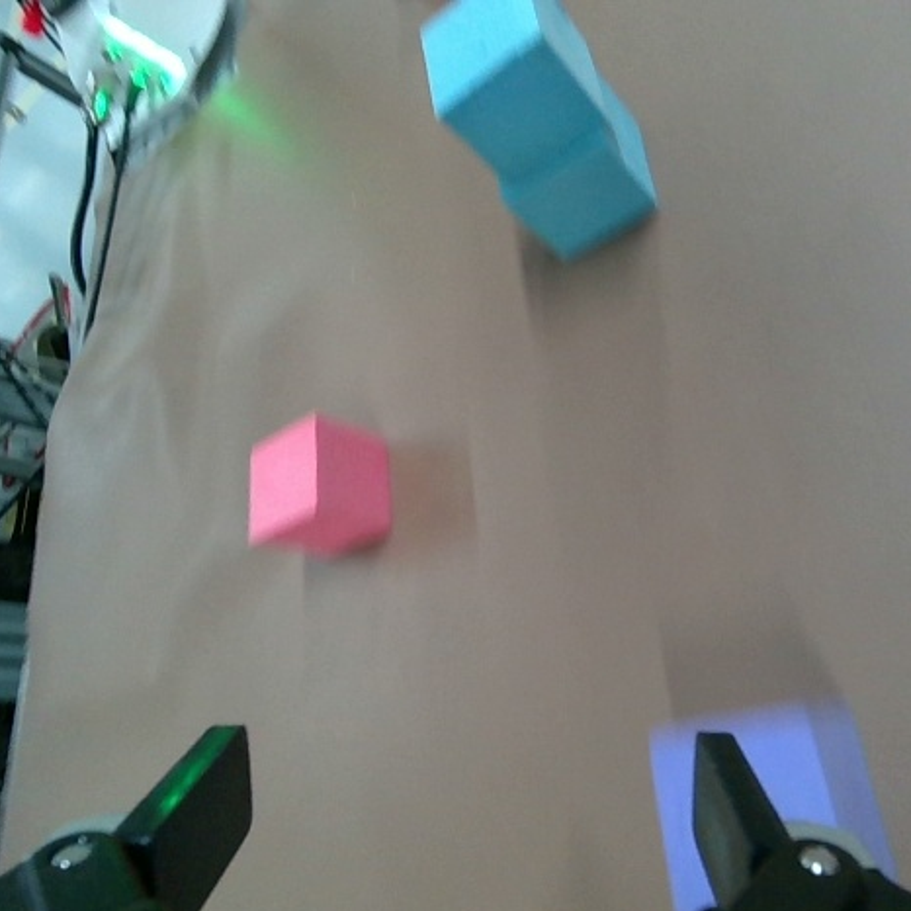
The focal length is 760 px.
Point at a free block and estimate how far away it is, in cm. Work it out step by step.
Location: (321, 503)
Edges: (250, 483), (389, 487)
Apparent span = √((389 - 250)² + (487 - 483)²) = 139 px
Actual span ≈ 8.0 cm
Distance from the camera = focal length · actual span / apparent span = 760 · 8.0 / 139 = 43.7 cm
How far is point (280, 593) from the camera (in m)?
0.51
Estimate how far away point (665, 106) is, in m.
0.43
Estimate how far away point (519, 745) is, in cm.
37.2
